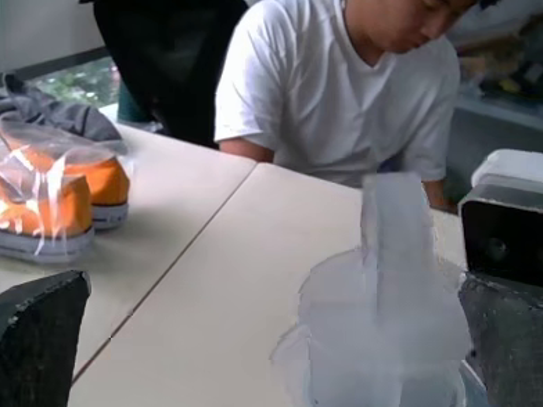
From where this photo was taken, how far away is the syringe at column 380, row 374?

104 mm

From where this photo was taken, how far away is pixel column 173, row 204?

630 mm

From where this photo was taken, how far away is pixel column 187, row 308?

469 mm

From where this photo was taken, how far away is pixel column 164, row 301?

472 mm

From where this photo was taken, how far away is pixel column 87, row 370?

381 mm

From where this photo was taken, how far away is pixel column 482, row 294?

95 mm

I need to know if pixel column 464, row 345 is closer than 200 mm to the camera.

yes

